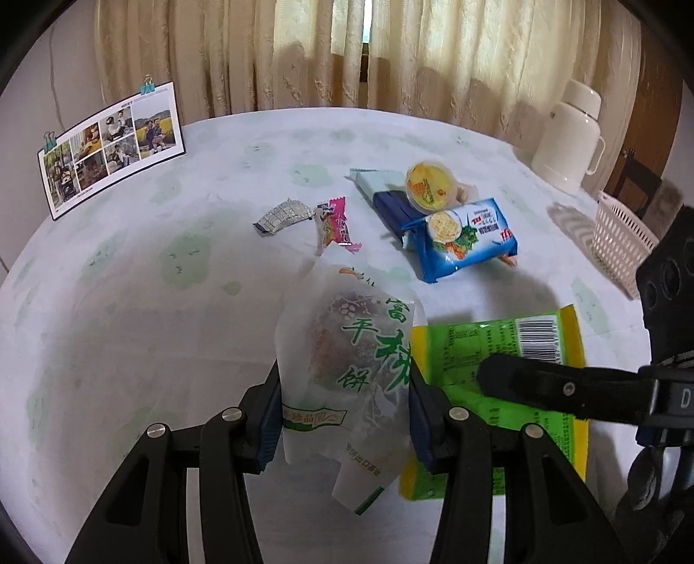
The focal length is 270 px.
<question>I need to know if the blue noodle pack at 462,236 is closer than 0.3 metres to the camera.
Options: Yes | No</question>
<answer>Yes</answer>
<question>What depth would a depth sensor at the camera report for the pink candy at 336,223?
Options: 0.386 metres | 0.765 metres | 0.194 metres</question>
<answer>0.194 metres</answer>
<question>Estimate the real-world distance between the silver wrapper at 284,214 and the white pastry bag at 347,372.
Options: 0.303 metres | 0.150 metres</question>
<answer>0.150 metres</answer>
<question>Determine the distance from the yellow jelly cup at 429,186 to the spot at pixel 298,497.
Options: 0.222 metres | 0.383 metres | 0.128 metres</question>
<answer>0.222 metres</answer>
